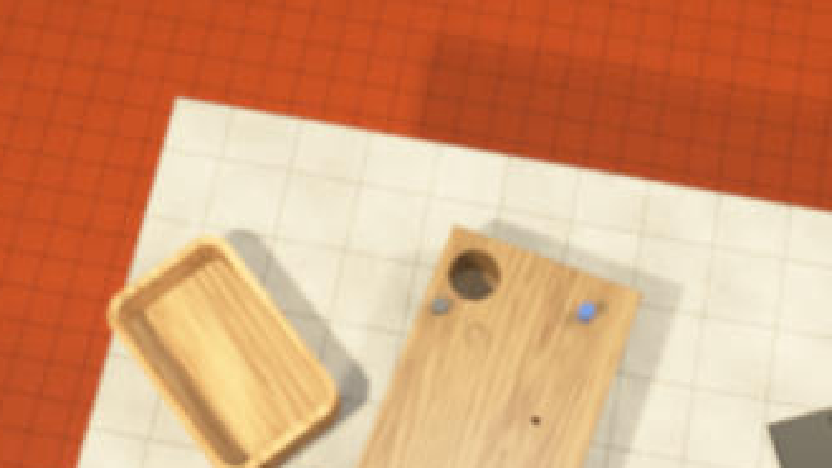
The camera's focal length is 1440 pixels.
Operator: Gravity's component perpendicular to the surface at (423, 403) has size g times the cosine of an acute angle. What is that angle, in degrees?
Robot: 0 deg.
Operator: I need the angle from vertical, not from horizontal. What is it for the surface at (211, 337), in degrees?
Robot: 90 deg.
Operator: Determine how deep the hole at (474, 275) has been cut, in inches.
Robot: 2 in.
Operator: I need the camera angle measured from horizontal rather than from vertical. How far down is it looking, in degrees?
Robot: 73 deg.
